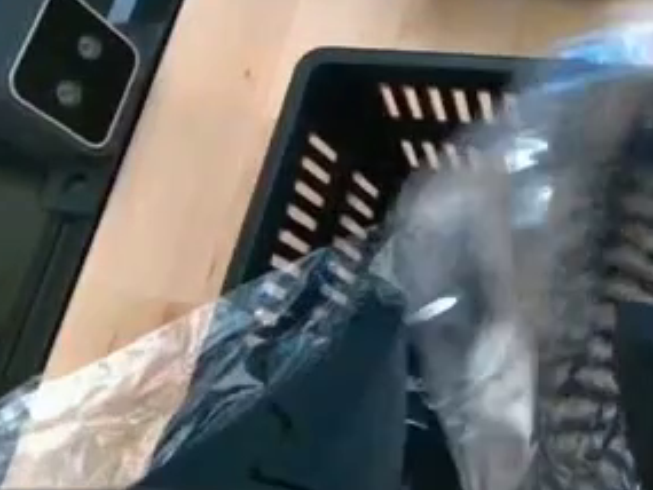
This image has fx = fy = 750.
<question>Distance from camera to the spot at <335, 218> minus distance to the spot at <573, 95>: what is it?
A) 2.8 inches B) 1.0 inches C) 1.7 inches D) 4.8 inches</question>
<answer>C</answer>
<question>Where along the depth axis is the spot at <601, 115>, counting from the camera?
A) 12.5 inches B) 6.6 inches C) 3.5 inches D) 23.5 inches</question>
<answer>B</answer>
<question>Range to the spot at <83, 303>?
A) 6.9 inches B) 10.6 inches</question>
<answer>B</answer>
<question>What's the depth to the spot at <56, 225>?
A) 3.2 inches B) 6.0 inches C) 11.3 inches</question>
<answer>C</answer>
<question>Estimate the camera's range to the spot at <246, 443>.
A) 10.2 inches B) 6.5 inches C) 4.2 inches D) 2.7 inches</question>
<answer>D</answer>
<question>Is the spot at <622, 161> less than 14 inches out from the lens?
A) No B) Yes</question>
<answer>B</answer>
